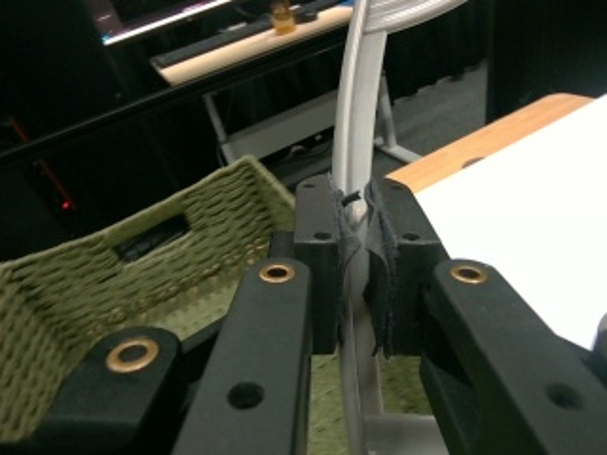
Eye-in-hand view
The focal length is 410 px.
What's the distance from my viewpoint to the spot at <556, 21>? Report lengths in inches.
47.3 inches.
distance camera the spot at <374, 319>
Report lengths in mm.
93 millimetres.
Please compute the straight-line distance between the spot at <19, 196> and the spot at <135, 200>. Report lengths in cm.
43.7 centimetres.
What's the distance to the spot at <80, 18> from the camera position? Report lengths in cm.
136.7 centimetres.
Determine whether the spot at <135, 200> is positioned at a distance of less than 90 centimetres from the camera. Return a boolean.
False
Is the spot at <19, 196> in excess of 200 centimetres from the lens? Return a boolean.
False
